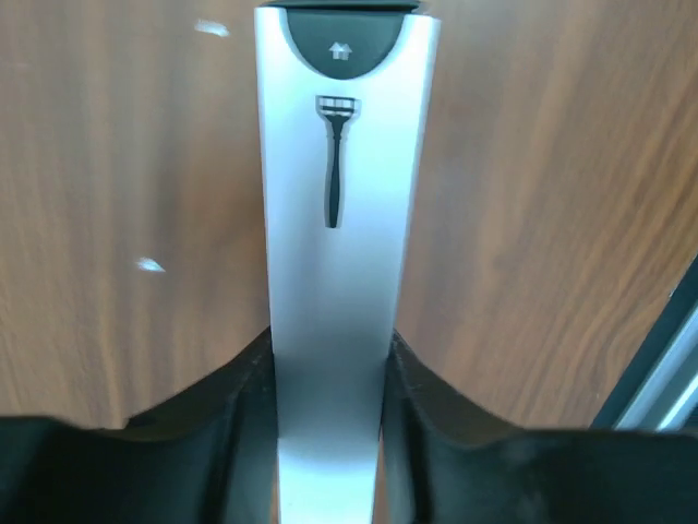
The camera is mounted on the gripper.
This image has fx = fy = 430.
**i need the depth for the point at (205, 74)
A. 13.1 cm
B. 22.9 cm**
A

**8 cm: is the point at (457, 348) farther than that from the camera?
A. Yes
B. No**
A

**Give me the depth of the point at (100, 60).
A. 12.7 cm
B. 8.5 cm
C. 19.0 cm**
A

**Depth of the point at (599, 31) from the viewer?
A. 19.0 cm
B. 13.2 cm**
B

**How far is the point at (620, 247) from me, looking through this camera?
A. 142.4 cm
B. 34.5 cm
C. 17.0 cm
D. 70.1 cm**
C

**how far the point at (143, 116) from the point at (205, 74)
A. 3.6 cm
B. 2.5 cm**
B

